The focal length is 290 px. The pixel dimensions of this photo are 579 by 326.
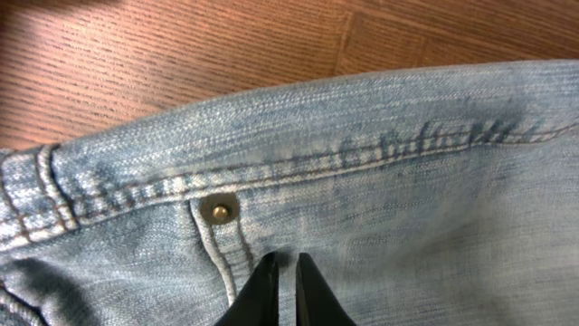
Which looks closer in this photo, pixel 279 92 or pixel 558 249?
pixel 279 92

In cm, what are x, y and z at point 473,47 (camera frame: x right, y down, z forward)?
(8.8, -5.6, 14.0)

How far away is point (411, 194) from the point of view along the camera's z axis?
0.13 m

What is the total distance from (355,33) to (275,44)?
3.7 centimetres

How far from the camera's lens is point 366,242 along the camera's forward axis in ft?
0.44

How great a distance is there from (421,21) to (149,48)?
0.12 metres

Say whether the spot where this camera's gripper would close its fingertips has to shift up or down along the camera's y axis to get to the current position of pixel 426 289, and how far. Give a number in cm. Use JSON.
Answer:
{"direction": "down", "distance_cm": 2.7}

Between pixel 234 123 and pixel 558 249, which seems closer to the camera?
pixel 234 123

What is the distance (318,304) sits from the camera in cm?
6.2

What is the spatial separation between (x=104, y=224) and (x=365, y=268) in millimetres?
114

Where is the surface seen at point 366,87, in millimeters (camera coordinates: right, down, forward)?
(33, -33, 125)

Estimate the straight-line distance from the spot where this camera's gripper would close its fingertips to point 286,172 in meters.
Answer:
0.04

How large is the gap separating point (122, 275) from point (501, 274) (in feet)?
0.59

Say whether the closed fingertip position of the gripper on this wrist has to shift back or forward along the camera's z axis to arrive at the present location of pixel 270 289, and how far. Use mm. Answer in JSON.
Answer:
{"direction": "back", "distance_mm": 24}

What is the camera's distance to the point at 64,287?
122 mm

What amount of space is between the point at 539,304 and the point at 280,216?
0.14 metres

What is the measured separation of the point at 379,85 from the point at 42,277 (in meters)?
0.16

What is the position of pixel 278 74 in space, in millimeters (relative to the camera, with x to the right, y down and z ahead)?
(-5, -40, 131)

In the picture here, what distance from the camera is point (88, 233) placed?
0.12 m

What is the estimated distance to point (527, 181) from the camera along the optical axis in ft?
0.47

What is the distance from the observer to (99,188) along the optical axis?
0.375 ft

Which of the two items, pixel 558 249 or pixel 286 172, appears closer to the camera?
pixel 286 172

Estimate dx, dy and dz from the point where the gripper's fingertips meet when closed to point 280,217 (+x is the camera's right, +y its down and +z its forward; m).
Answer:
(-0.003, -0.011, 0.031)

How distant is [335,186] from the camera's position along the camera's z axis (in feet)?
0.42

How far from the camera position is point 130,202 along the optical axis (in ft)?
0.39
